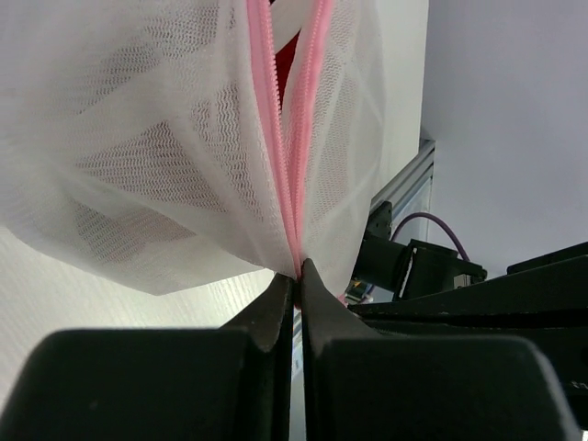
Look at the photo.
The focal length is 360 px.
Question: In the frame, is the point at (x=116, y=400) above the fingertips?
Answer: nope

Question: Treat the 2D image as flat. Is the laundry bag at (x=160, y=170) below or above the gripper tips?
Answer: above

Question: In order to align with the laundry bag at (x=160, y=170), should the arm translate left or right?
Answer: left

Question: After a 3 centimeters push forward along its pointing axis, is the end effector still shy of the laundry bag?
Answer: nope

